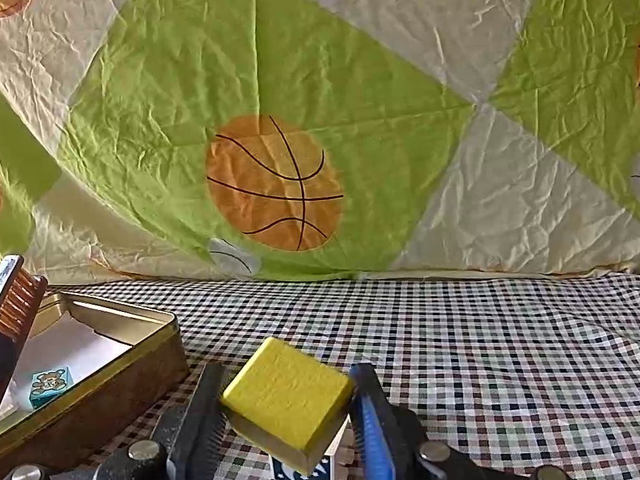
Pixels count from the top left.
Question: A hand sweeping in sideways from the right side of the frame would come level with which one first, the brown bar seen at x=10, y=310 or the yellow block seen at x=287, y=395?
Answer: the yellow block

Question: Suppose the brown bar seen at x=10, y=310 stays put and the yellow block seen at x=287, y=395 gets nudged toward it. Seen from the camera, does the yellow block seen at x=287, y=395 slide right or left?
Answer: left

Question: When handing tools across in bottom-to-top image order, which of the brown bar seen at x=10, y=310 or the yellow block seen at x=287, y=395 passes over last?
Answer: the brown bar

